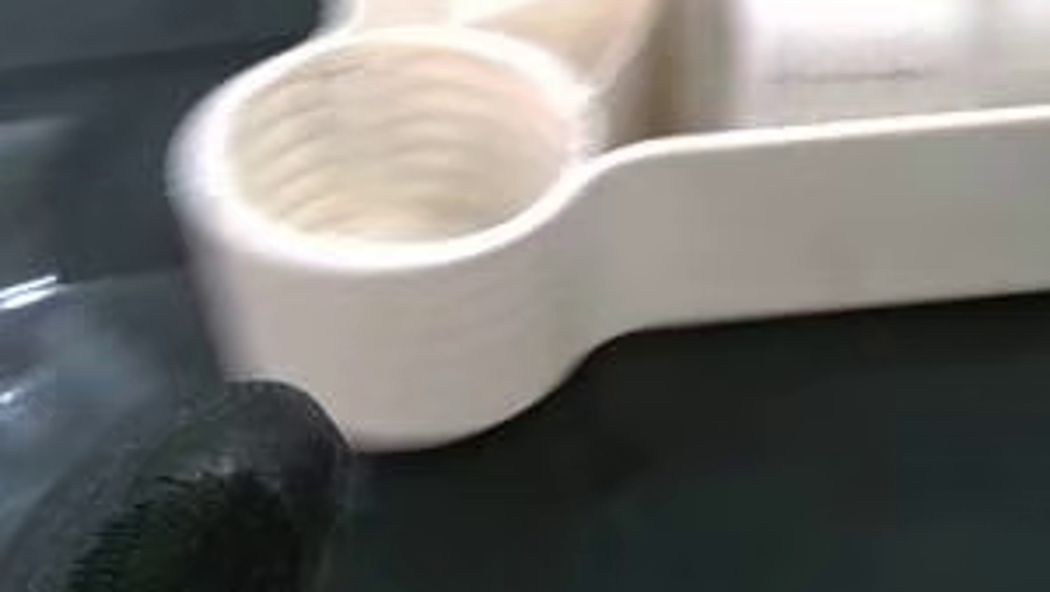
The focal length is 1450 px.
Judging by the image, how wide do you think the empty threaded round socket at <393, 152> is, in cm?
~5.1 cm
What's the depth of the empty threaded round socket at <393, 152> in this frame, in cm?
~20.6 cm
